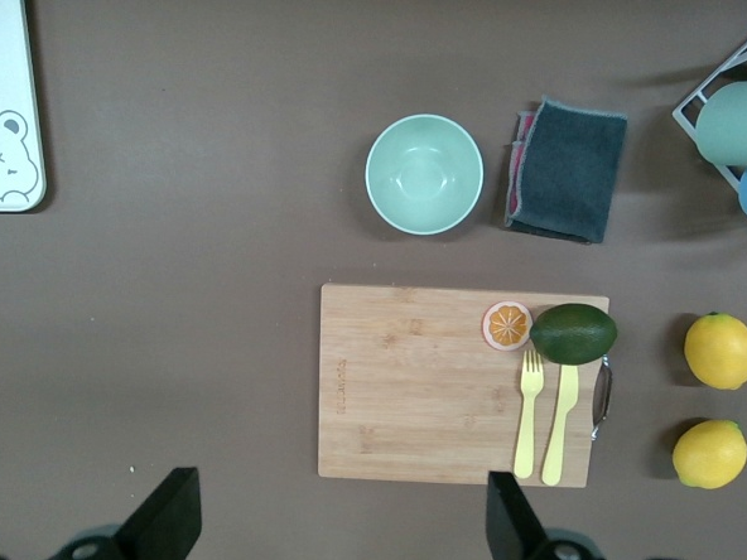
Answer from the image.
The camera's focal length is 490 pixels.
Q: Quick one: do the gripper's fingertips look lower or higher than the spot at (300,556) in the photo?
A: higher
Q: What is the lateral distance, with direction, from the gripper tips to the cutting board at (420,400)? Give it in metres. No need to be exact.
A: 0.06 metres to the right
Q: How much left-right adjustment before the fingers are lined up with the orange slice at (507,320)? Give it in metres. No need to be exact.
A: 0.16 metres to the right
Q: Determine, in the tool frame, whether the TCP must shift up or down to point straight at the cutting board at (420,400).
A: down
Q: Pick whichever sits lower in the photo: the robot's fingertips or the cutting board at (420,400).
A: the robot's fingertips
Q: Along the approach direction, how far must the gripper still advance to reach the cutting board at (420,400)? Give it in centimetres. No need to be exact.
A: 41 centimetres
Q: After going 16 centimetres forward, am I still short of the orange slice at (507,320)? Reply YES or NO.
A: YES
